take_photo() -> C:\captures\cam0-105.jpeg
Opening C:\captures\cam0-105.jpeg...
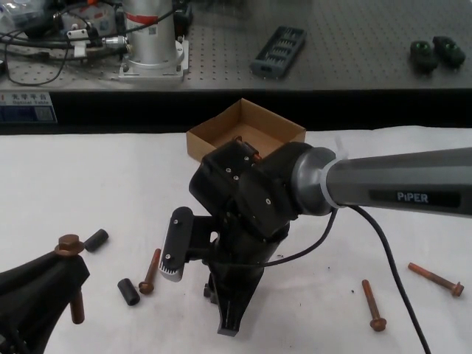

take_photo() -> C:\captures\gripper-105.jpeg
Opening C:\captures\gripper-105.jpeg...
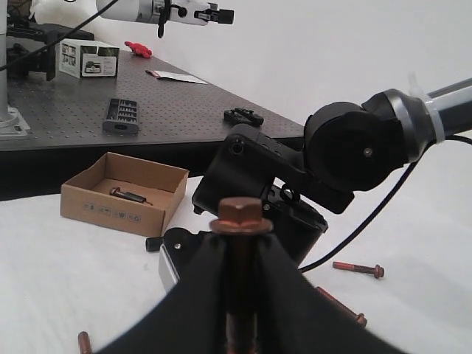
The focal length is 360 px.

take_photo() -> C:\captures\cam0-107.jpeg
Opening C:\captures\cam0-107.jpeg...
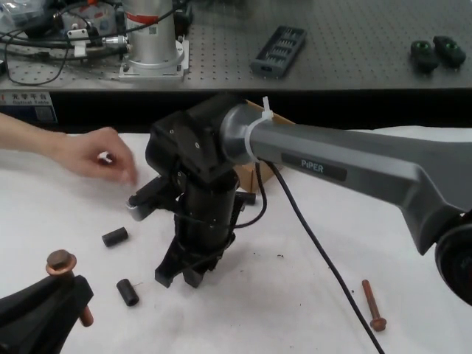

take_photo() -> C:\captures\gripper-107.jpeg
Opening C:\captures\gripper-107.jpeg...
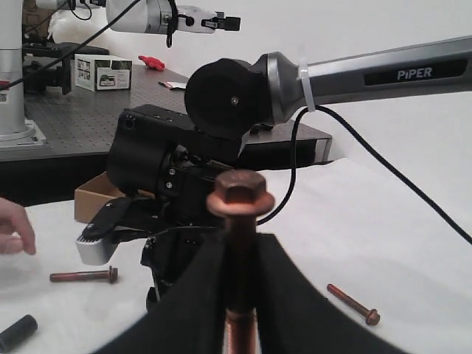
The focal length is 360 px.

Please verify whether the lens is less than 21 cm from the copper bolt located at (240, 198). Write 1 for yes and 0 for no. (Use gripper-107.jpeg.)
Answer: 1
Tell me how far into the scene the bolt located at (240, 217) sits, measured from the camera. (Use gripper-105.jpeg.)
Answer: 11.0 cm
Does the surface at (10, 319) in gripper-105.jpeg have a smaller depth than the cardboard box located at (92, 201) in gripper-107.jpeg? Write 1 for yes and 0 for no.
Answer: 1
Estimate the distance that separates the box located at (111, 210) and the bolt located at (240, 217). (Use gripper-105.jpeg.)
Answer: 42.6 cm
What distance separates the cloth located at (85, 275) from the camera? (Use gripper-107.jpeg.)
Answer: 41.6 cm
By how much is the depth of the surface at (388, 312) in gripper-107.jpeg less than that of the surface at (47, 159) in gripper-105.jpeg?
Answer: 13.9 cm
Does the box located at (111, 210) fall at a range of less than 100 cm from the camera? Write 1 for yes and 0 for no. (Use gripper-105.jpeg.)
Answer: 1
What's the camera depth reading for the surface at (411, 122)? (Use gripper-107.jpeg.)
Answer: 81.2 cm
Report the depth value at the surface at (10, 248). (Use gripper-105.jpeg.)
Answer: 43.3 cm
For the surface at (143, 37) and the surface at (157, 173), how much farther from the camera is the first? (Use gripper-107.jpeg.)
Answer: 149.2 cm
